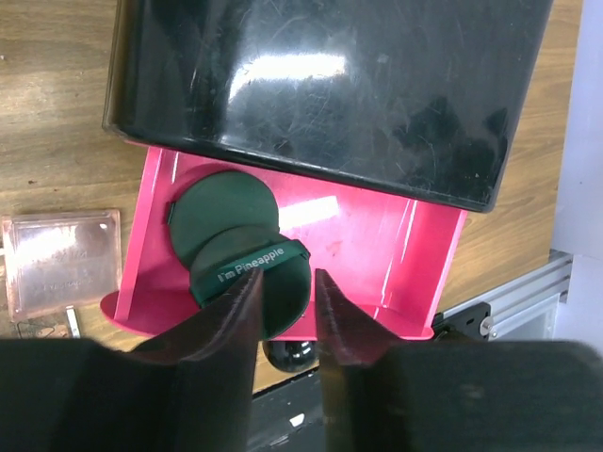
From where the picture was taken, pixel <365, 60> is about 13.2 centimetres away.
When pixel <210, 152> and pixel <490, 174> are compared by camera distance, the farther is pixel <490, 174>.
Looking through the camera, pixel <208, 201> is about 15.9 centimetres away.
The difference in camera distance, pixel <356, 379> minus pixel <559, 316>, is -60.3 centimetres.
